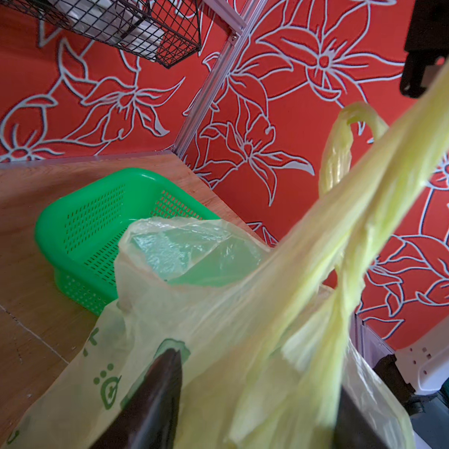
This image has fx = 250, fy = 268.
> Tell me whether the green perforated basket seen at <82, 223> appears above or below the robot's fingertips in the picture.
above
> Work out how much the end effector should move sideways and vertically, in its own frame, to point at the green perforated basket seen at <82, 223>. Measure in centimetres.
23.1 centimetres to the left, 8.3 centimetres down
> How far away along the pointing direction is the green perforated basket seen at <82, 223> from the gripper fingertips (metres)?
approximately 0.258 metres
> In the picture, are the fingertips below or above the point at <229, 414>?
above
